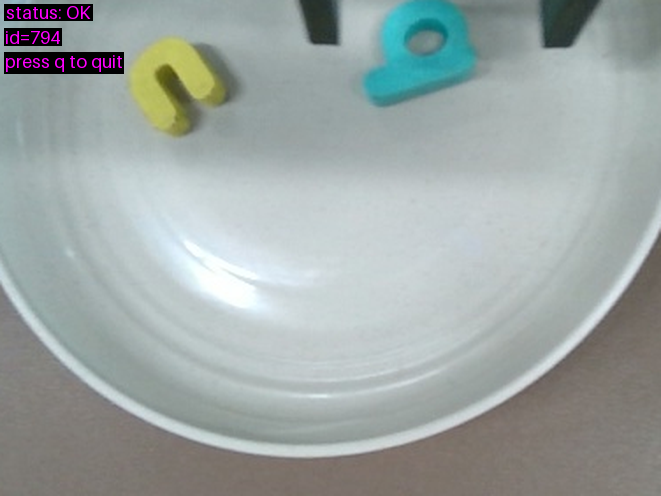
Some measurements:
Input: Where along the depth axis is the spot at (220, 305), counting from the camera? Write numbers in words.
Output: Twenty centimetres.
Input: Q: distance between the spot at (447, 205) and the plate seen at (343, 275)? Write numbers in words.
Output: Four centimetres.
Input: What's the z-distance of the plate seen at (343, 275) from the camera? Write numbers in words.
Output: Nineteen centimetres.
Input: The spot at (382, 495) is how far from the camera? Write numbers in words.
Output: Nineteen centimetres.
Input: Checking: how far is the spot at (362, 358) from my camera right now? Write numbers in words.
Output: Nineteen centimetres.
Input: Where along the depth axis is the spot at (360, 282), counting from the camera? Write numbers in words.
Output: Nineteen centimetres.
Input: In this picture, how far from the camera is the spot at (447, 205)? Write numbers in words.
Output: Nineteen centimetres.
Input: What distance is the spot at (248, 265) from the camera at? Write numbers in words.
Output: Twenty centimetres.
